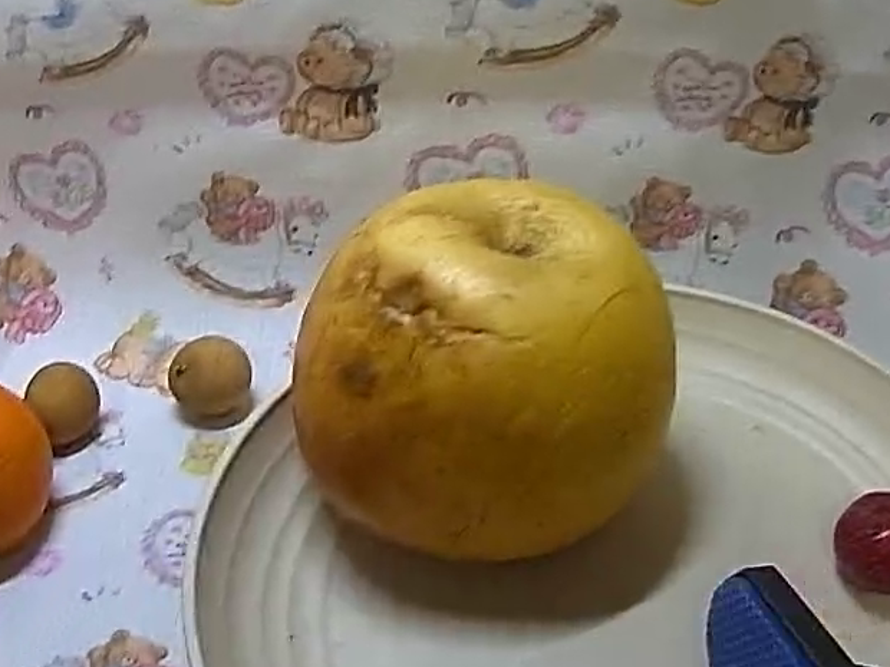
If the picture were rotated 90 degrees to the right, would the yellow fruit located at (x=485, y=337) sit above or below the small dark red fruit located at (x=884, y=538)?
Above.
To carry something from the yellow fruit located at (x=485, y=337) over to the small dark red fruit located at (x=884, y=538), which direction in the camera image does the arm travel, right or left?
Right.
If the small dark red fruit located at (x=884, y=538) were used as a stand-in for the size of the yellow fruit located at (x=485, y=337), would that underestimate or overestimate the size of the yellow fruit located at (x=485, y=337)?
Underestimate.
